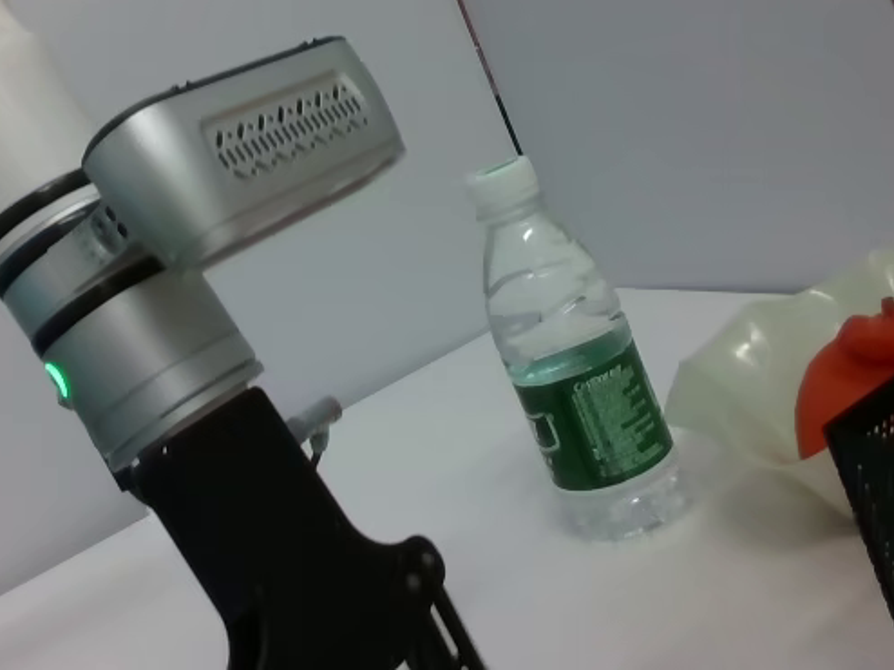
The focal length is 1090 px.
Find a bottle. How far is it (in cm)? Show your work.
Location: (563, 335)
Opposite edges: (495, 168), (642, 532)
Size in pixels = sqrt((642 - 495)^2 + (532 - 168)^2) = 393 px
Actual size: about 18.1 cm
Distance = focal length * actual size / size in pixels = 1090 * 18.1 / 393 = 50.2 cm
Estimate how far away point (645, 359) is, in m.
0.732
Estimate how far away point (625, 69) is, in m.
0.794
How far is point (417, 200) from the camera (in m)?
0.933
